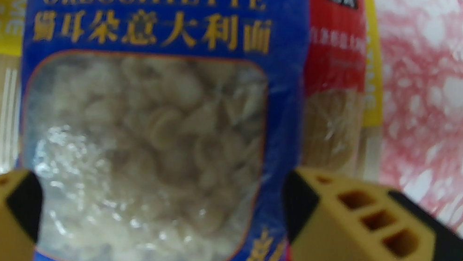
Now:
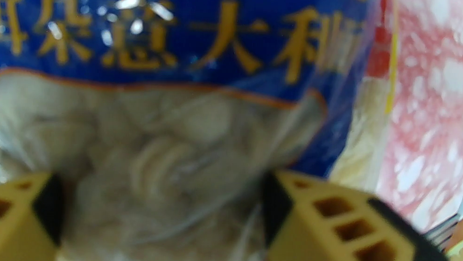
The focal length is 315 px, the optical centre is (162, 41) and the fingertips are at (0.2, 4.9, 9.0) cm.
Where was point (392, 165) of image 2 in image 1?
[396, 178]
